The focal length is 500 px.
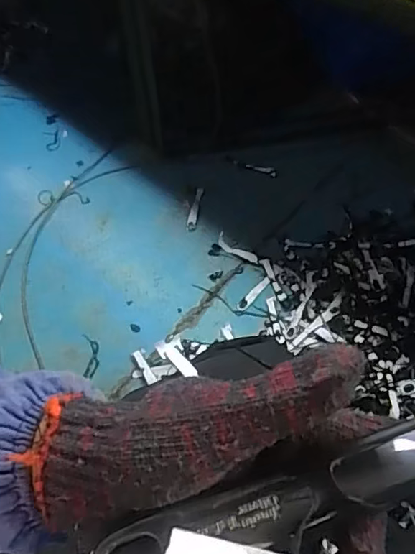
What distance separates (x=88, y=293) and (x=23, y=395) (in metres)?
1.025

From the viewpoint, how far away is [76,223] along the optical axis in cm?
138.4

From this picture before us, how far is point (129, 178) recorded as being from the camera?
4.761 ft

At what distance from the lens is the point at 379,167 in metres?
1.536

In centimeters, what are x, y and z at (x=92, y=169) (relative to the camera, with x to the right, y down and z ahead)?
(-35.0, -32.9, 148.1)

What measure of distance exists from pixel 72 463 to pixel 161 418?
48 millimetres

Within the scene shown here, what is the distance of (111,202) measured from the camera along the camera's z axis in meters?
1.401

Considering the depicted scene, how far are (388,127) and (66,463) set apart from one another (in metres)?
1.537

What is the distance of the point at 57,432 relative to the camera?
0.240m

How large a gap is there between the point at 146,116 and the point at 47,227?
2.190 ft

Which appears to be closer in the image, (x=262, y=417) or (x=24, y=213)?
(x=262, y=417)

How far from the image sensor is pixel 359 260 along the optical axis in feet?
4.084

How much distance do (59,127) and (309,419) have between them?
5.194 ft

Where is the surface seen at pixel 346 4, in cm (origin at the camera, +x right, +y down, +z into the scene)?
(33.5, -66.2, 115.3)

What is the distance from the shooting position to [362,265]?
4.058 ft

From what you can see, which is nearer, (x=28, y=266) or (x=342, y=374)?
(x=342, y=374)

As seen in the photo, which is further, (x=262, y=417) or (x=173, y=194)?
(x=173, y=194)

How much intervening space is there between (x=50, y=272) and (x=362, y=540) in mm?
1201

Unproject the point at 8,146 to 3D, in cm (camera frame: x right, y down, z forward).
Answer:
(-64.8, -42.9, 157.8)

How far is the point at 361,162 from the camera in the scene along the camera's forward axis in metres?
1.548

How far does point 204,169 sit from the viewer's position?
4.711ft
